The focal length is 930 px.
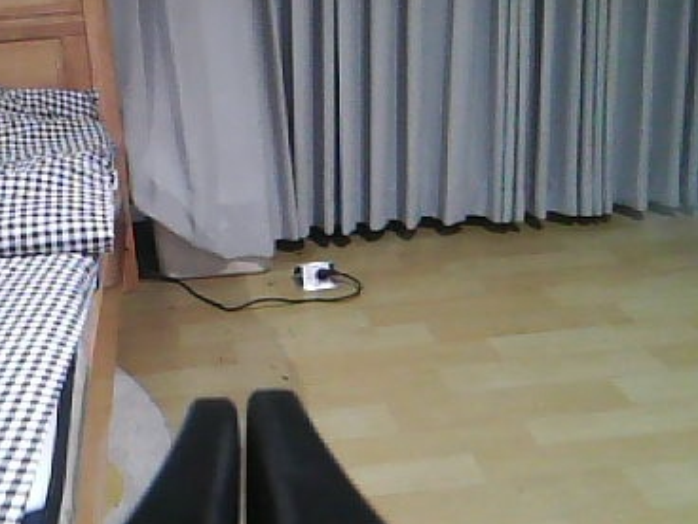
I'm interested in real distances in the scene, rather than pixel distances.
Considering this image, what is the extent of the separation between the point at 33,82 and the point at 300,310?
0.931m

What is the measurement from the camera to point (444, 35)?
9.321ft

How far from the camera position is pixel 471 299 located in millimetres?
2580

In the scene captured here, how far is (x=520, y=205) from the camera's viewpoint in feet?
9.942

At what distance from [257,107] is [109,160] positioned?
2.245 feet

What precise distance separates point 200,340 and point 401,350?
0.498 m

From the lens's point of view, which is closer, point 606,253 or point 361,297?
point 361,297

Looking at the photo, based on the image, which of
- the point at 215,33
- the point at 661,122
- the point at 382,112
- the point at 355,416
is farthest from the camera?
the point at 661,122

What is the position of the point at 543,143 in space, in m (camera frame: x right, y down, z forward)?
(0.587, -0.363, 2.960)

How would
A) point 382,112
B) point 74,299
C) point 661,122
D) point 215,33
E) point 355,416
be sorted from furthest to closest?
point 661,122 > point 382,112 > point 215,33 > point 355,416 > point 74,299

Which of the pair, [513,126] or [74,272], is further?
[513,126]

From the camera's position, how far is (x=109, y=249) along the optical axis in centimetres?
161.7

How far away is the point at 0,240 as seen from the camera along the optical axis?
61.23 inches

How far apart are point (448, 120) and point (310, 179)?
45.4 cm

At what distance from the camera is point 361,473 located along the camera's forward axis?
6.017 feet

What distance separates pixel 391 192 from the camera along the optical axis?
9.773 feet

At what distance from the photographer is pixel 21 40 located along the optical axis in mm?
2359

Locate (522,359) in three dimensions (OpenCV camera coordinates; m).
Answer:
(0.397, 0.224, 2.259)

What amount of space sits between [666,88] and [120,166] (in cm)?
168.5

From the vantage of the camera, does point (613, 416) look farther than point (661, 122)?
No

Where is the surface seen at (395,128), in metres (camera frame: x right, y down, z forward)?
(0.143, -0.409, 2.907)

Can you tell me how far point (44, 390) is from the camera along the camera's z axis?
45.16 inches

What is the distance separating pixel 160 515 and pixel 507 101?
9.504 ft
